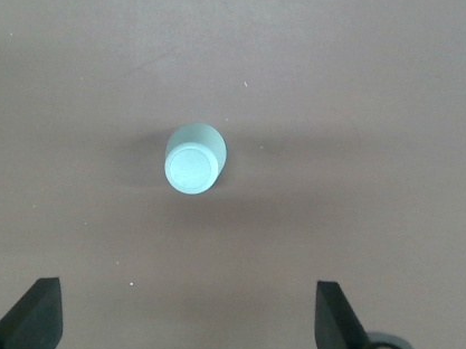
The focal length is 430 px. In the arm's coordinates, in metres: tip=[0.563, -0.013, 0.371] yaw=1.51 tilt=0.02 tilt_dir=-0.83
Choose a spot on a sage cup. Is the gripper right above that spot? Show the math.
Sage cup: pixel (193, 158)
Where the gripper would land: (212, 154)
Offset right in the picture ≈ -0.020 m
Offset up in the picture ≈ -0.003 m
Picture right, in the arm's axes = (cos(yaw), sin(yaw)) = (cos(1.51), sin(1.51)) = (0.061, 0.998)
Picture up, in the arm's axes = (-sin(yaw), cos(yaw)) = (-0.998, 0.061)
Move = offset right · picture right + offset up · picture up = -0.020 · (0.061, 0.998) + (-0.003) · (-0.998, 0.061) = (0.002, -0.020) m
Goal = tip + move = (0.563, -0.013) + (0.002, -0.020) = (0.565, -0.033) m
Distance to move = √(0.002² + (-0.020)²) = 0.02010 m
Lined up (within 0.02 m)? 0.02010 ≥ 0.02, so no
